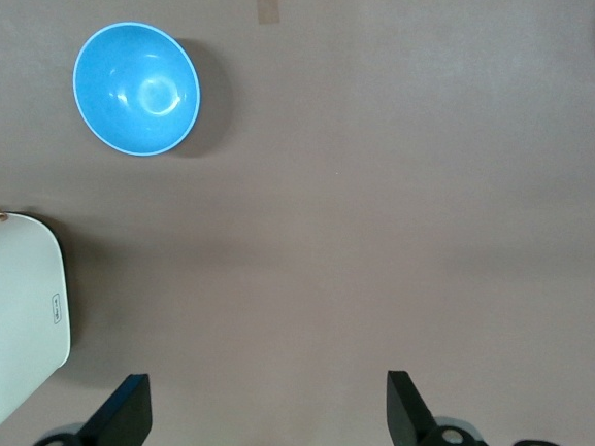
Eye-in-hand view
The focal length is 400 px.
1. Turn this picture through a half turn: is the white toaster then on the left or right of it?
right
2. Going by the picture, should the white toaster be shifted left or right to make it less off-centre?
right
